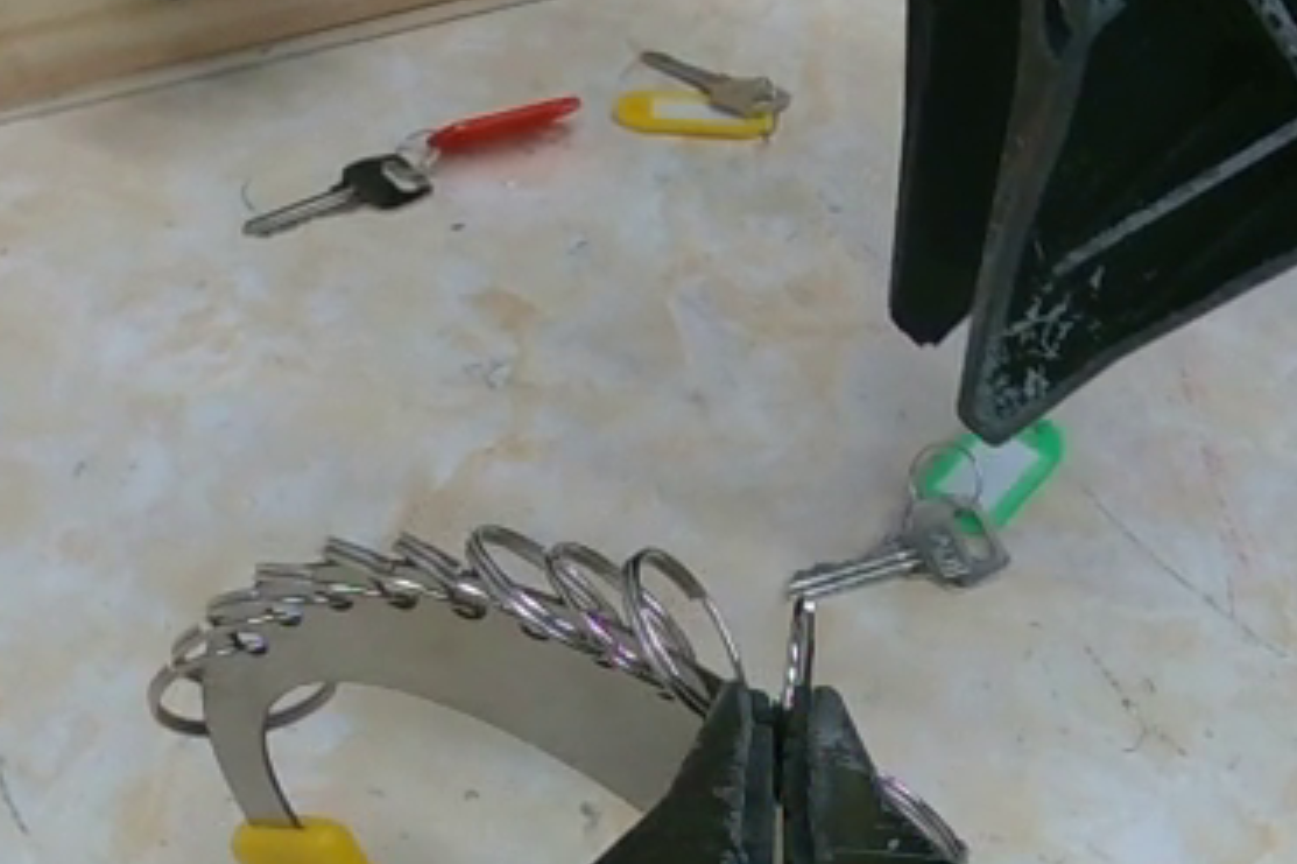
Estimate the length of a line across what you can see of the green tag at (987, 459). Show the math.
Real size ≈ 2.3 cm
Opposite edges: (963, 437), (1030, 498)
Apparent size = √((1030 − 963)² + (498 − 437)²) = 91 px
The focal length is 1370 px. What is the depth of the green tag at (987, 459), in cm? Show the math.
Distance = focal length × real size ÷ apparent size = 1370 × 2.3 ÷ 91 = 34.6 cm
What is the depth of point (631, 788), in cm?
17.0
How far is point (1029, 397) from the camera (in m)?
0.243
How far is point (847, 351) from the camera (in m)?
0.361
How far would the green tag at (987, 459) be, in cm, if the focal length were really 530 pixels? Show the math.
Distance = focal length × real size ÷ apparent size = 530 × 2.3 ÷ 91 = 13.4 cm
